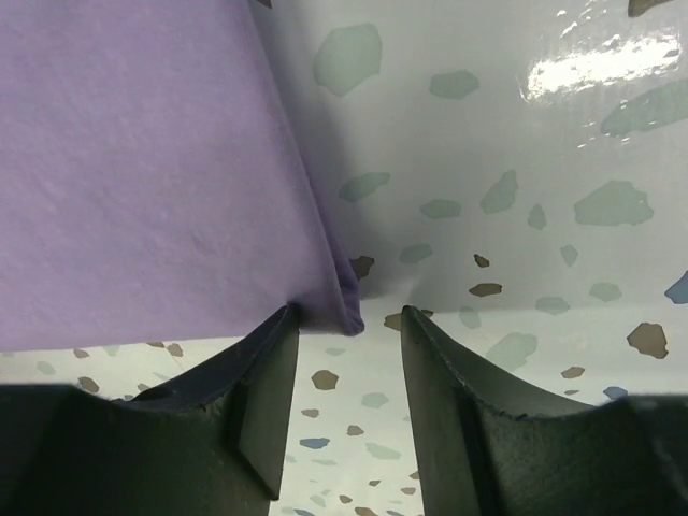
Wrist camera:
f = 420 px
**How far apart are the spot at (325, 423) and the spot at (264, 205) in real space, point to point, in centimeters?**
13.4 cm

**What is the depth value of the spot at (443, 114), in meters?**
0.109 m

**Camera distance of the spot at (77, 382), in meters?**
0.239 m

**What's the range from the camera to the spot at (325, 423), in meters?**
0.216 m

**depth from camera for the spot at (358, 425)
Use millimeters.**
212 mm

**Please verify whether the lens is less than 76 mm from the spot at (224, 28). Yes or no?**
no

